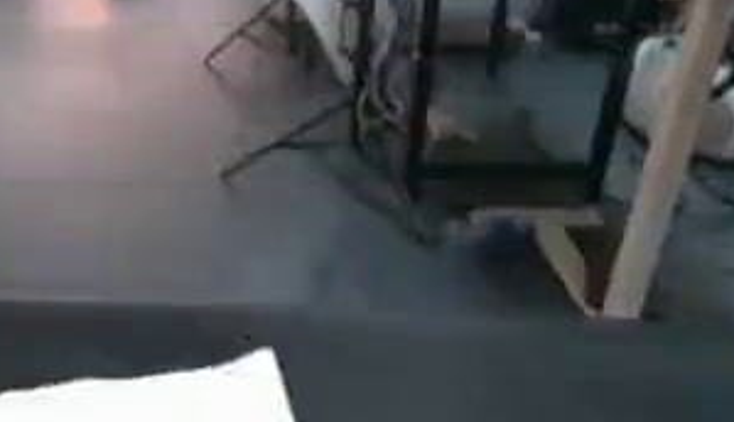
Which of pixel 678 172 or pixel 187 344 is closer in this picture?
pixel 187 344

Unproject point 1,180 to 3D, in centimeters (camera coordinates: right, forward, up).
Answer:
(-105.0, 219.9, 9.3)

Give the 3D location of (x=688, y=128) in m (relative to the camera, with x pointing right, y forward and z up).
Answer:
(0.549, 1.498, 0.137)

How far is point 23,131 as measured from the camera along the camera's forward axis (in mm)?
2506

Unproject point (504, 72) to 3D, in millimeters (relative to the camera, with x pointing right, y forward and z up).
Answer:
(511, 3258, 523)

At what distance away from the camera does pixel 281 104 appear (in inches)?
110.19

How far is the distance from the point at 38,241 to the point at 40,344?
1.74 m

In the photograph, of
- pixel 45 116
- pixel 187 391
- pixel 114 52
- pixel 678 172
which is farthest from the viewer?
pixel 114 52

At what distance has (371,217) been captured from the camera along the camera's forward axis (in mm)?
2115

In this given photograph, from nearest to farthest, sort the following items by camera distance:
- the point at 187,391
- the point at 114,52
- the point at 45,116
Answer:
the point at 187,391, the point at 45,116, the point at 114,52

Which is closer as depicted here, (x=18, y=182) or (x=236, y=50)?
(x=18, y=182)

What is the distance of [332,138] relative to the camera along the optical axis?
2533mm

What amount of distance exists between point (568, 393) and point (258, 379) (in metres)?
0.12

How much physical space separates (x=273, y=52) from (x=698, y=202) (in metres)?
1.73

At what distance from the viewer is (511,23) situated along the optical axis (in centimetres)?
376.6

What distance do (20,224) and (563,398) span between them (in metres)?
1.93

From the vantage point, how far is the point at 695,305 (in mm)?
1900

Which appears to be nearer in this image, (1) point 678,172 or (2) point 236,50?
(1) point 678,172

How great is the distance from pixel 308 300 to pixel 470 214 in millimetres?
570

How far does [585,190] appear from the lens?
2315mm

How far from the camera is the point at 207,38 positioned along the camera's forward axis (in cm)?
346.6

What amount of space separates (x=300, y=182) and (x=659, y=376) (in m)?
1.97

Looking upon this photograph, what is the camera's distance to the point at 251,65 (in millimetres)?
3160
